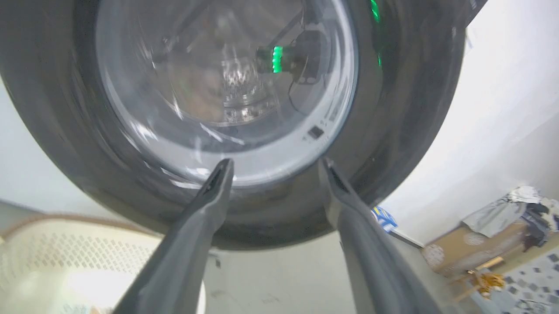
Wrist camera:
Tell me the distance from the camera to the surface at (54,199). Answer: Around 36.8 cm.
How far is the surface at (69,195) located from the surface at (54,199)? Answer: Looks like 3.2 cm.
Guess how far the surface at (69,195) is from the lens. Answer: Maybe 37.0 cm.
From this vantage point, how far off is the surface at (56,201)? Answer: Close to 37.0 cm.
